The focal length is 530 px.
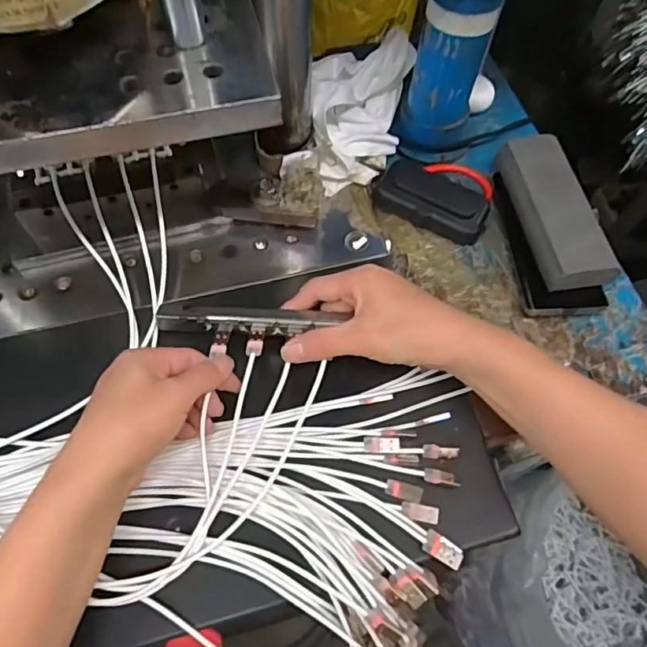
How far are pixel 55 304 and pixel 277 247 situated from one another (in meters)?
0.204

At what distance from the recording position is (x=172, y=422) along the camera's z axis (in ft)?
1.156

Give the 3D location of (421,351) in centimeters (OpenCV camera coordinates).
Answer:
(7.1, 2.0, 38.6)

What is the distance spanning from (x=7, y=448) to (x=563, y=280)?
457 millimetres

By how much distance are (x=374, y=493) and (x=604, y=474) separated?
6.16 inches

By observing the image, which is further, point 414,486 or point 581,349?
point 581,349

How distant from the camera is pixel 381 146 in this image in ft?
1.747

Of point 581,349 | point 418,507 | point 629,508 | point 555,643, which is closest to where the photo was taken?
point 629,508

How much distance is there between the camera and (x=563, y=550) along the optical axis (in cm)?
92.1

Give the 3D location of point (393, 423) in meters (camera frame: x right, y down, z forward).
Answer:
(0.055, 0.079, 0.418)

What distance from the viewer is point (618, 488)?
13.82 inches

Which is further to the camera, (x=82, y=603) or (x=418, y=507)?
(x=418, y=507)

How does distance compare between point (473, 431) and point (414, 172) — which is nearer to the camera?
point (473, 431)

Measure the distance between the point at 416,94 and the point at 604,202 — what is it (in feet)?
4.065

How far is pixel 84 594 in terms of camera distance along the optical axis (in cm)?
31.7

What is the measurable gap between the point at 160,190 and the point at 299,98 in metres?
0.147

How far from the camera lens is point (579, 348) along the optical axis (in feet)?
1.515

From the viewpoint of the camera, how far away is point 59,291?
0.473 meters

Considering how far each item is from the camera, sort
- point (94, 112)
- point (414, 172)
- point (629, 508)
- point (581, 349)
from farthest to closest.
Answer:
point (414, 172)
point (581, 349)
point (629, 508)
point (94, 112)

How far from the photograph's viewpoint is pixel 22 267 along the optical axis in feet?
1.573

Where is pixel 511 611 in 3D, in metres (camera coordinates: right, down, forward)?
(0.253, 0.388, 0.716)

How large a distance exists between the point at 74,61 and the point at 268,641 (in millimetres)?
474

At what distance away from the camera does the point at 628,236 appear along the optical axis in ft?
3.996
